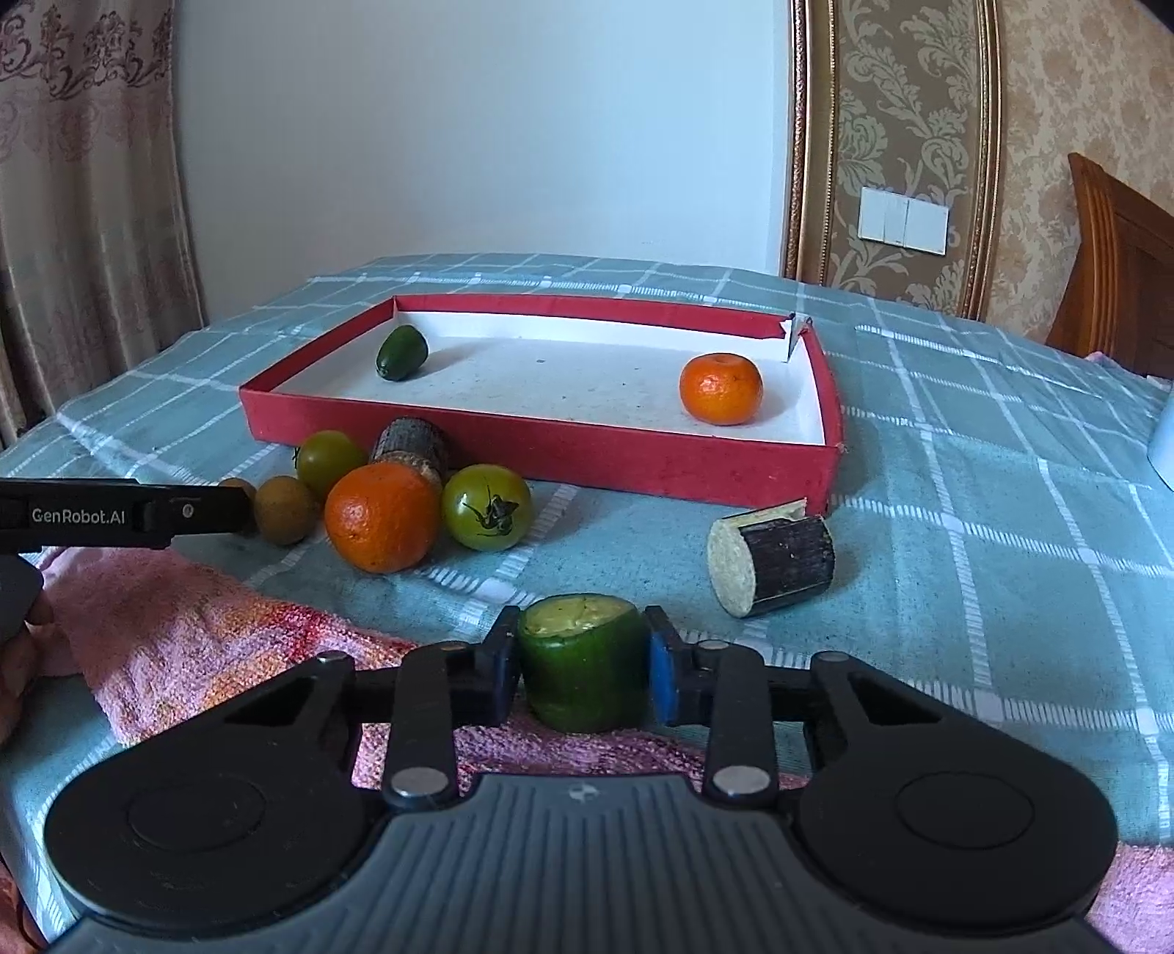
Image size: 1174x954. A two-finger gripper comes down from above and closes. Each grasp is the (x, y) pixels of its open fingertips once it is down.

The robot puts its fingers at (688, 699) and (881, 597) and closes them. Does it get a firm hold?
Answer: No

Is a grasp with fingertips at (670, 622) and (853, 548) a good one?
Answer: Yes

